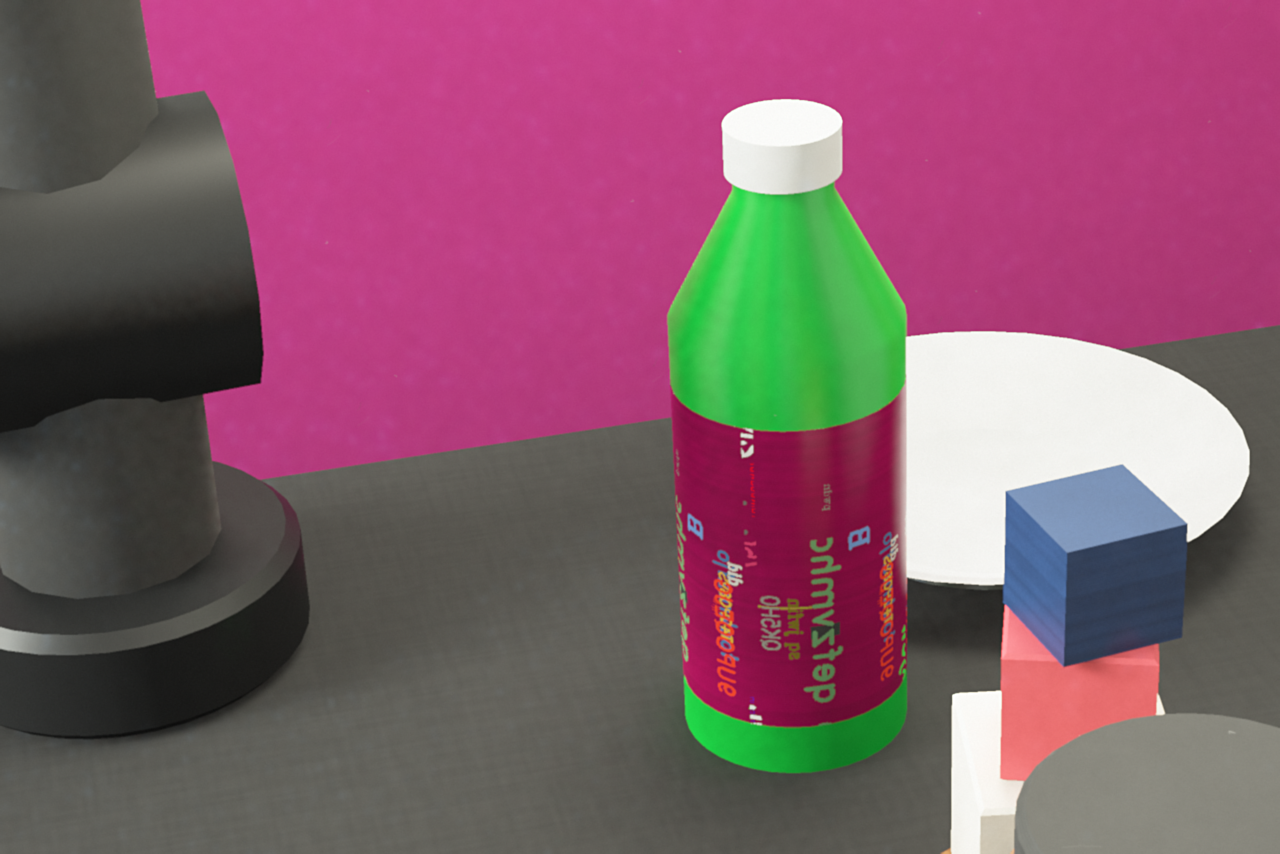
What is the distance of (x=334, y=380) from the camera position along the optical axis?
3.786 ft

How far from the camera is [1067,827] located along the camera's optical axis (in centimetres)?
50.3

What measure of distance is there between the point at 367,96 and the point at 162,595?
0.350 metres

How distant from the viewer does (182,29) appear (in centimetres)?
107.2

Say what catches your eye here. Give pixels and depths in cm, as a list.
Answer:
- bottle [790,461]: 72.4 cm

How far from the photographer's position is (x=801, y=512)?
2.399 feet

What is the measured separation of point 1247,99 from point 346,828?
0.600 metres

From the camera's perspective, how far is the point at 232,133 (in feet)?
3.593

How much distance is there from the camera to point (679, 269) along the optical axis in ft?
3.828

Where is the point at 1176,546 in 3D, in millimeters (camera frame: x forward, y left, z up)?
(586, -111, -25)

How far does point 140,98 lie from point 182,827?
0.197 metres

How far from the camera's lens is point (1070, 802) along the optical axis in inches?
20.05

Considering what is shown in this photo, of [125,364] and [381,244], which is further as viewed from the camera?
[381,244]

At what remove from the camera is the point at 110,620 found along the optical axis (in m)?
0.790

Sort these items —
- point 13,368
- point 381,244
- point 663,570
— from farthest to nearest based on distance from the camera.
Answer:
point 381,244 → point 663,570 → point 13,368

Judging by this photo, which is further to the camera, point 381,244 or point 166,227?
point 381,244

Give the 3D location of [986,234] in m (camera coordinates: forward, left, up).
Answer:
(1.193, -0.146, 0.081)

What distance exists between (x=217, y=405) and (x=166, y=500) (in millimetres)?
354
